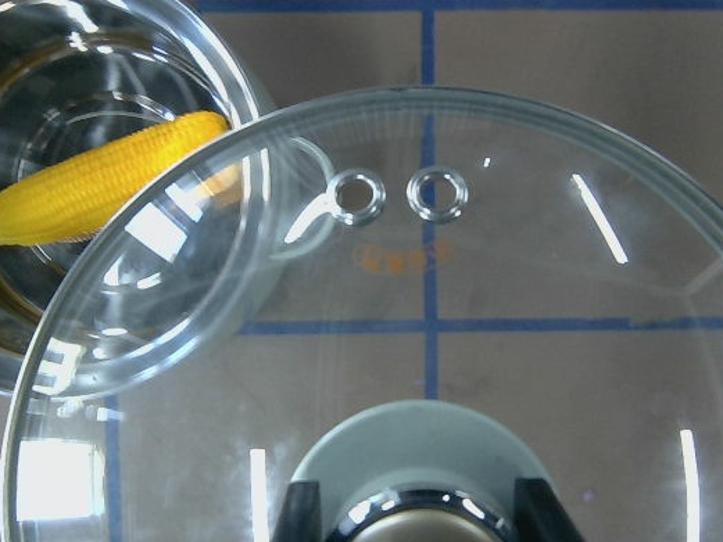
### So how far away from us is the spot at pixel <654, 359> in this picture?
43.1 cm.

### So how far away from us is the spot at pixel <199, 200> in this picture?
22.8 cm.

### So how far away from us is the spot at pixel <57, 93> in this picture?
43.5 cm.

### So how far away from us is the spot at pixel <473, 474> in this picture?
15.1 cm.

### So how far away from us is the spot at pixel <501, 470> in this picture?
15.3 cm.

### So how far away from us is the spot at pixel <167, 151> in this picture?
38.3 cm.

